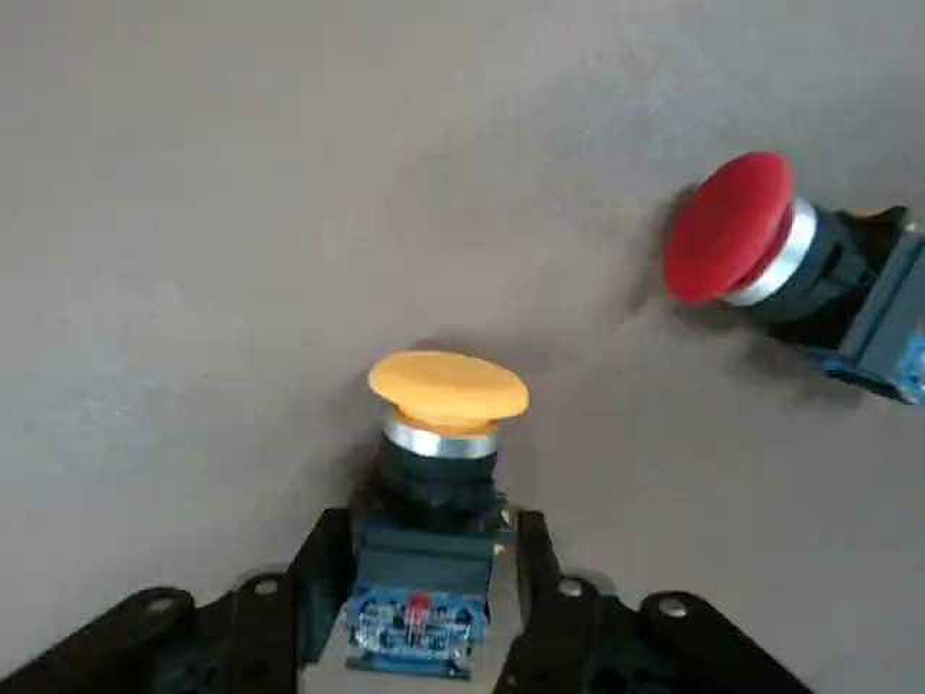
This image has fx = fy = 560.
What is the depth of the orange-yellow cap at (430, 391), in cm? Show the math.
True size ≈ 3.6 cm
Edges: (372, 387), (528, 398)
Size in pixels = √((528 − 372)² + (398 − 387)²) = 156 px
Depth = focal length × true size ÷ size in pixels = 560 × 3.6 ÷ 156 = 12.9 cm
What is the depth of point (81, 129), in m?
0.139
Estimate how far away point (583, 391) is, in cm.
15.6
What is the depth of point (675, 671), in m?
0.093
